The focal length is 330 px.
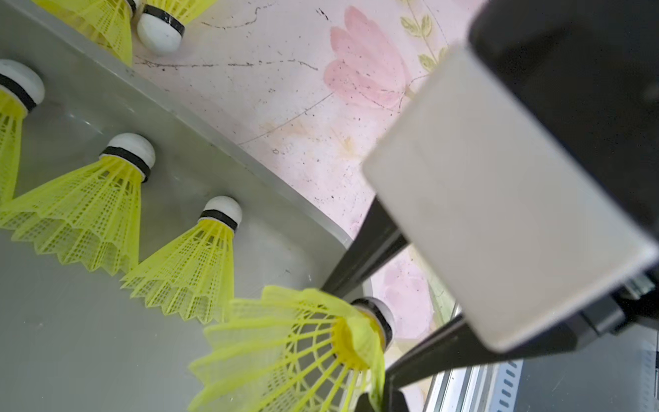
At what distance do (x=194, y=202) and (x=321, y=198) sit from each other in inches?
4.00

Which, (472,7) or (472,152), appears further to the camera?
(472,7)

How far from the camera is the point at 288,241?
277 millimetres

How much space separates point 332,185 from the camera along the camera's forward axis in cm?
31.5

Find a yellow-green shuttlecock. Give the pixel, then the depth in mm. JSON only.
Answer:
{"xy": [291, 387], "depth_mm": 116}

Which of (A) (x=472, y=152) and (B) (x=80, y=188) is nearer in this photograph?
(A) (x=472, y=152)

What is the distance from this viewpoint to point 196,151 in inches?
9.10

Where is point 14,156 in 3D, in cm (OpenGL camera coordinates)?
(-16.2, 2.3, -20.3)

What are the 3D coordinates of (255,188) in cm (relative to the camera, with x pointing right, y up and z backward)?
(-4.7, 1.1, -23.6)

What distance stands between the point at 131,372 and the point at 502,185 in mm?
262

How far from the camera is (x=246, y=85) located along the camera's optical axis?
297 mm

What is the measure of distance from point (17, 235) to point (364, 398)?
219 millimetres

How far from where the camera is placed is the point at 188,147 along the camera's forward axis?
230mm

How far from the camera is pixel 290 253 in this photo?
0.922ft

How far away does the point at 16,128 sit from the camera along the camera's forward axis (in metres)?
0.21

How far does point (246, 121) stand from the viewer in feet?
0.96

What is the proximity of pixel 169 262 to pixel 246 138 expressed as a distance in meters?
0.12

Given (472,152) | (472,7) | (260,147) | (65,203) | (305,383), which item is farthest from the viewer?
(472,7)
